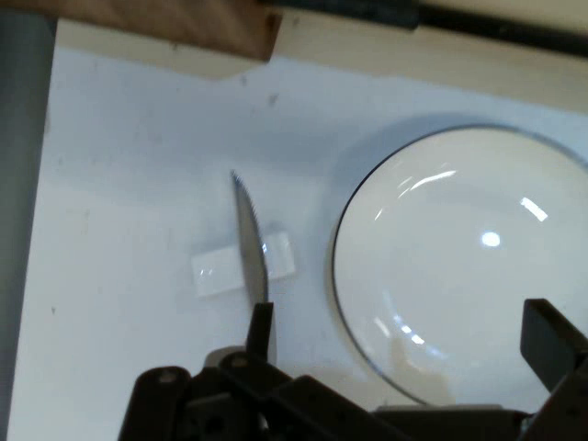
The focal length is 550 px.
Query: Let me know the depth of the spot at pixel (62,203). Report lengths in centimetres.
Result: 43.3cm.
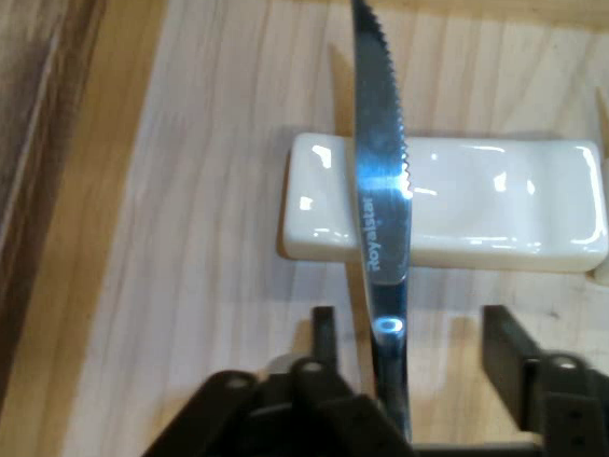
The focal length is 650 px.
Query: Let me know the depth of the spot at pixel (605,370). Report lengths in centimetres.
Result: 22.0cm.
